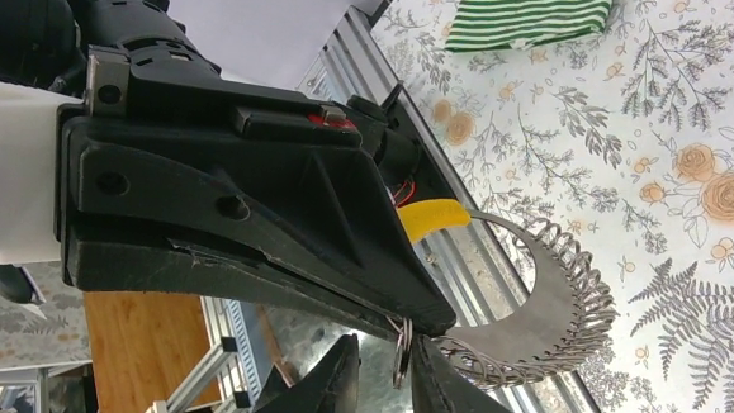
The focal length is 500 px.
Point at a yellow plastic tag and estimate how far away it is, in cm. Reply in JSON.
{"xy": [424, 218], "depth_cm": 22.6}
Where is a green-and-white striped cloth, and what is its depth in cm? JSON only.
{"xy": [516, 5], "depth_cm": 52.6}
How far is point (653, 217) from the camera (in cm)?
41.9
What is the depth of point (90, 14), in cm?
21.4
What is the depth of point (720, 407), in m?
0.370
